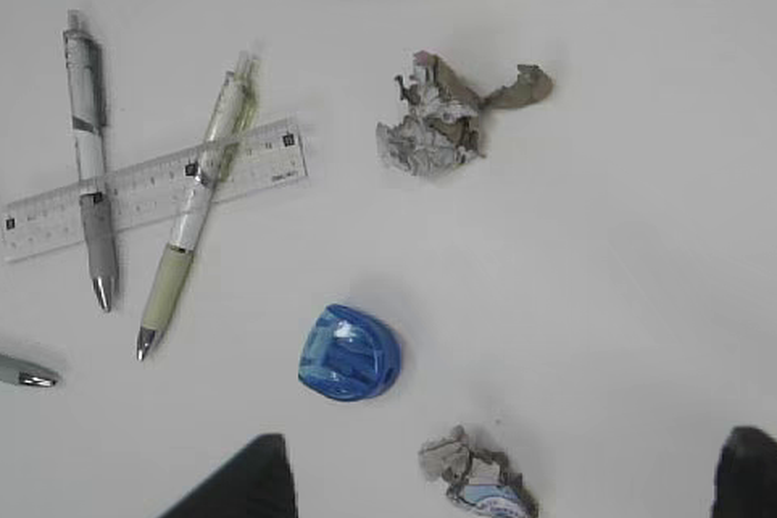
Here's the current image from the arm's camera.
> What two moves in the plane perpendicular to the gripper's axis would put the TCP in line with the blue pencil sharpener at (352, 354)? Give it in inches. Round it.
Go 2in to the left and 4in down.
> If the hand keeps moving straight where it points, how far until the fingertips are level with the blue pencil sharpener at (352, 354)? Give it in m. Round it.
Approx. 0.19m.
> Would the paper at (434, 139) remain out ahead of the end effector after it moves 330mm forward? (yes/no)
No.
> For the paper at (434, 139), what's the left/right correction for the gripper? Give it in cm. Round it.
That's 2cm to the left.
